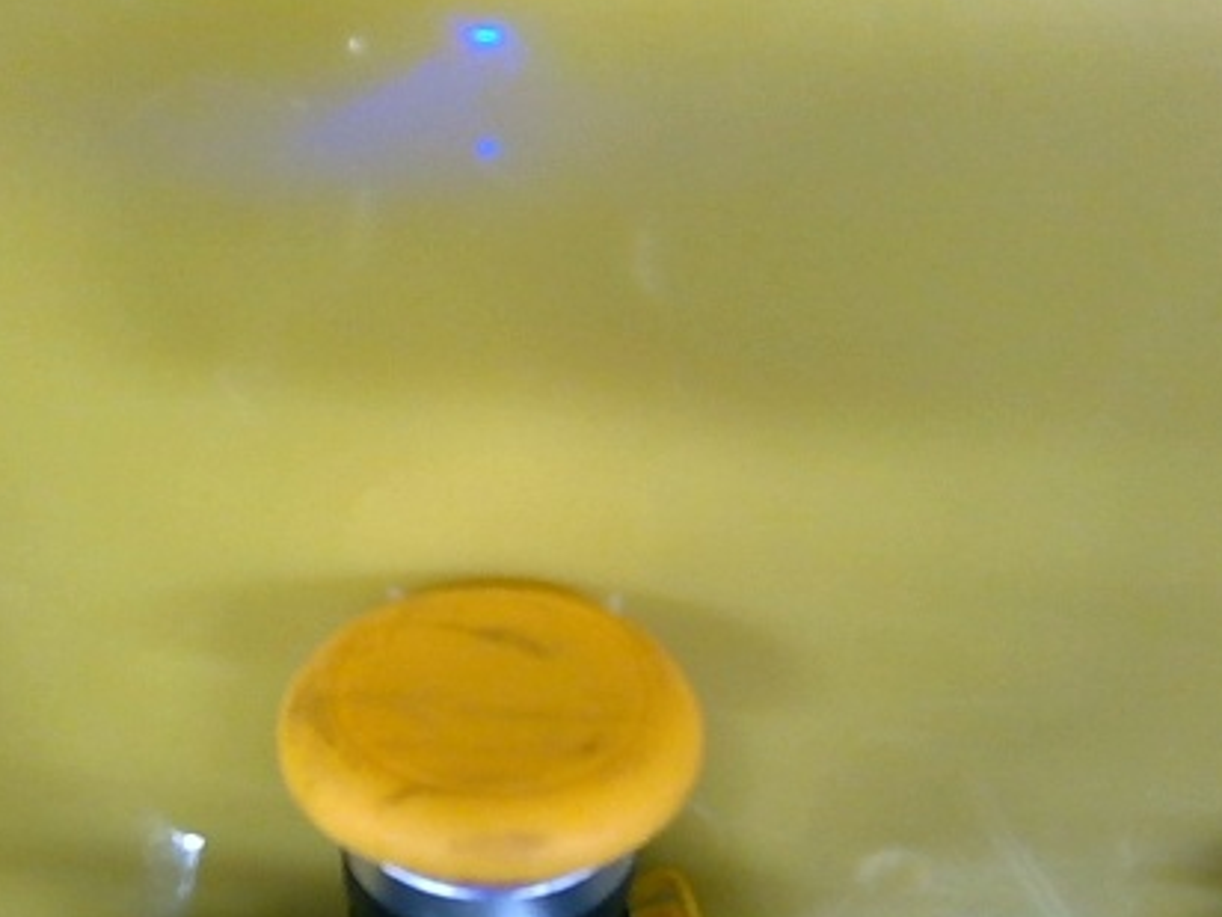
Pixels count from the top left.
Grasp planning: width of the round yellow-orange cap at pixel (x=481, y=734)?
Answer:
About 3.9 cm.
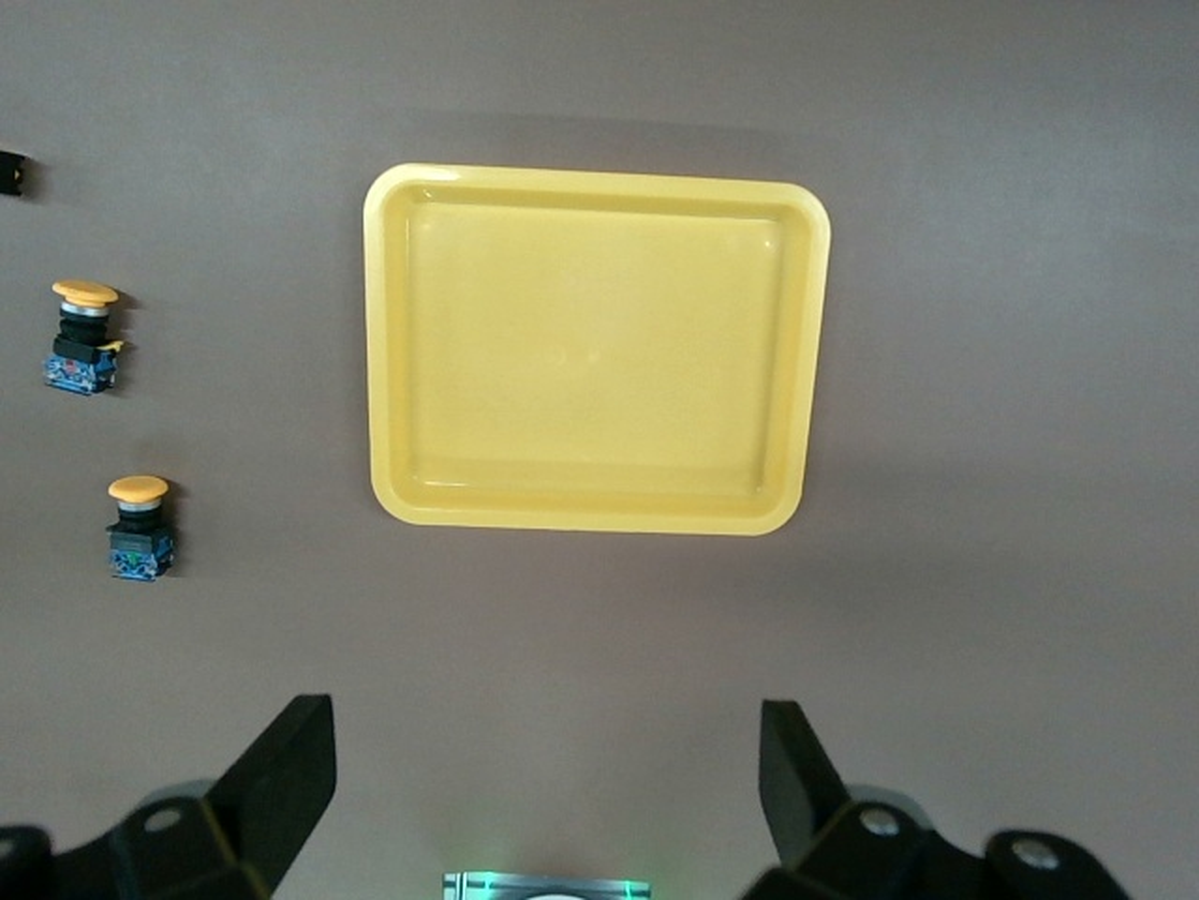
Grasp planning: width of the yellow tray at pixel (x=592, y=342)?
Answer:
About 33.2 cm.
